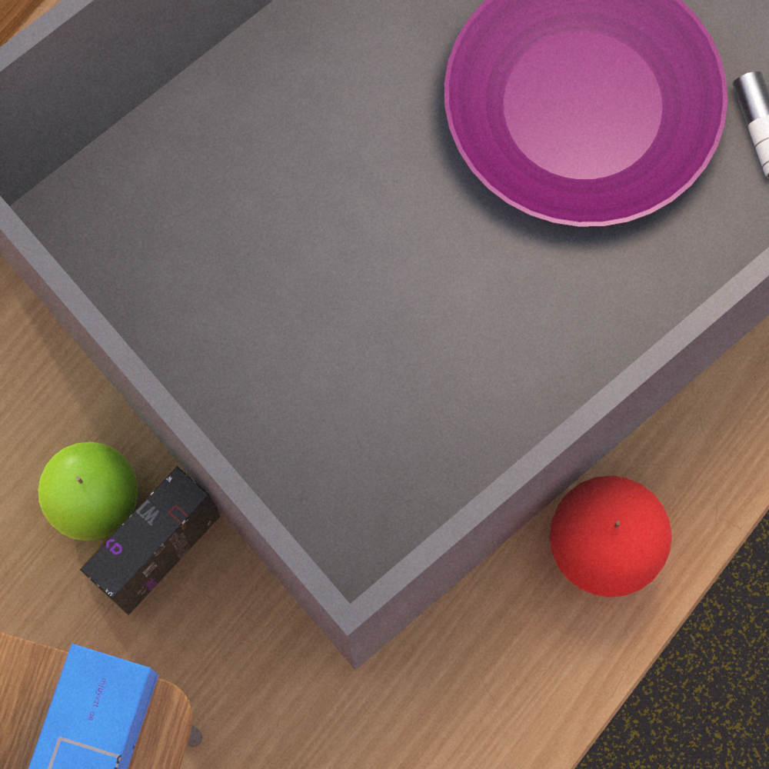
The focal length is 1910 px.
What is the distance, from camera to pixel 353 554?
122.4 cm

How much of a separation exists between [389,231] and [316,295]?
0.066m

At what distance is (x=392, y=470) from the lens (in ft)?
4.059

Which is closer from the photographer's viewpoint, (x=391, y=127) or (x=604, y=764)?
(x=391, y=127)

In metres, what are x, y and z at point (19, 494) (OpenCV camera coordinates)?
(-0.236, 0.071, 1.239)

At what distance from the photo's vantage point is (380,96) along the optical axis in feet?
4.277

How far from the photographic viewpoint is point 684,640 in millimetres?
2006

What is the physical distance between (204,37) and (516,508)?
0.402 metres

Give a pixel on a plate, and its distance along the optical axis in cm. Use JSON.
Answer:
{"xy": [586, 104], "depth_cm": 129.6}

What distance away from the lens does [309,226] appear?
128.0 centimetres

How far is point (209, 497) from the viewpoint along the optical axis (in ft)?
3.837

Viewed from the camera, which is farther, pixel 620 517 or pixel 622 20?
pixel 622 20

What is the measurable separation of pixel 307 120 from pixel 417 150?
7.8 centimetres

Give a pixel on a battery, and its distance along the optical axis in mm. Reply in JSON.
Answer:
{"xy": [755, 112], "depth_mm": 1277}

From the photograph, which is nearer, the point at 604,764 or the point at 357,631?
the point at 357,631

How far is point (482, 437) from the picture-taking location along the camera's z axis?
124.2 centimetres

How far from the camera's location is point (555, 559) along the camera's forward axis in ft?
3.905

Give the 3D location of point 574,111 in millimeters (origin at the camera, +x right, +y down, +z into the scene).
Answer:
(129, -185, 1295)

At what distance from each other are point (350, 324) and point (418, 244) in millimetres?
72
